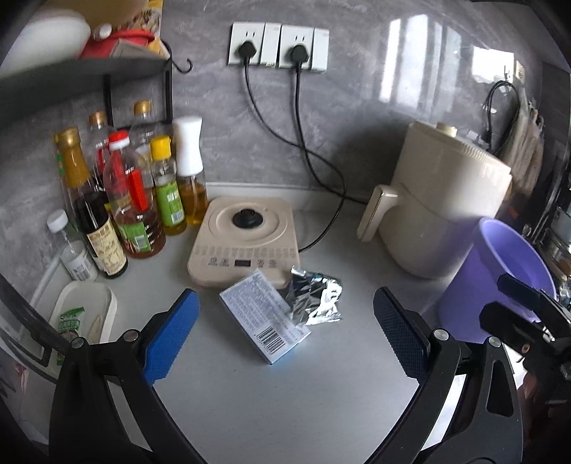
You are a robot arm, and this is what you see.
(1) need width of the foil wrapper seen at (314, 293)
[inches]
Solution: Around 2.8 inches
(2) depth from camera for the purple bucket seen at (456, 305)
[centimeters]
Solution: Around 23.5 centimeters
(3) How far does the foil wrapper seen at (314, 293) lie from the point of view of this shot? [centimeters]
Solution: Around 27.4 centimeters
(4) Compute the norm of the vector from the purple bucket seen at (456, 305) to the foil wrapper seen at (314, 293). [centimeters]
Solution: Around 22.1 centimeters
